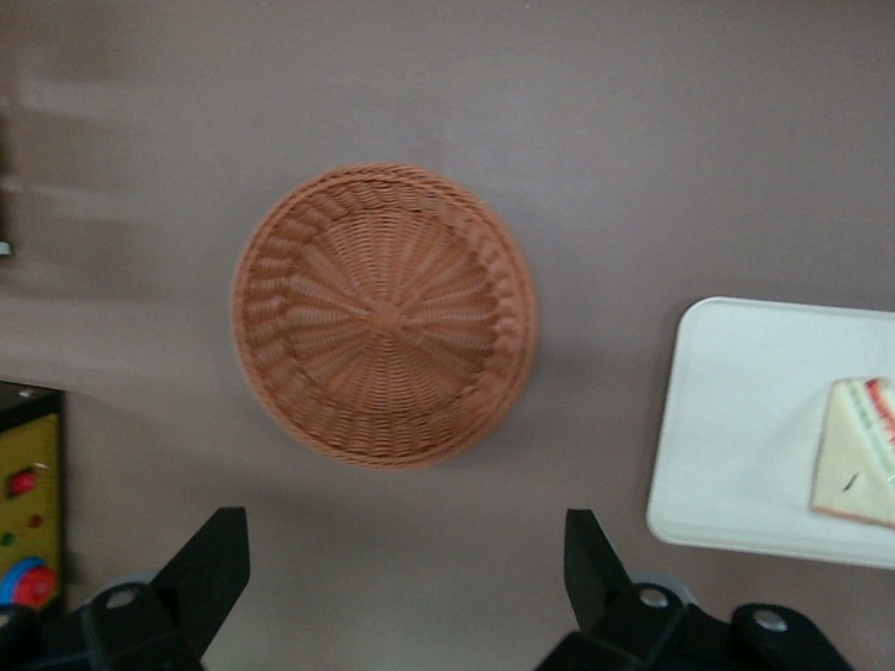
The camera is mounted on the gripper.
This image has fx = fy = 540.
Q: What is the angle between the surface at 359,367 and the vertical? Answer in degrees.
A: 88
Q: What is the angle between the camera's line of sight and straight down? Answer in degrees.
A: 11
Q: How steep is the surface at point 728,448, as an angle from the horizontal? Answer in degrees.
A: 0
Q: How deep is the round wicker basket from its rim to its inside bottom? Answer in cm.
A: 5
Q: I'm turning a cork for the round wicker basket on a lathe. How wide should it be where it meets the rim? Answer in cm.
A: 28
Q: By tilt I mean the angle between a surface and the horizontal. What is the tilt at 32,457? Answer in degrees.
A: 89
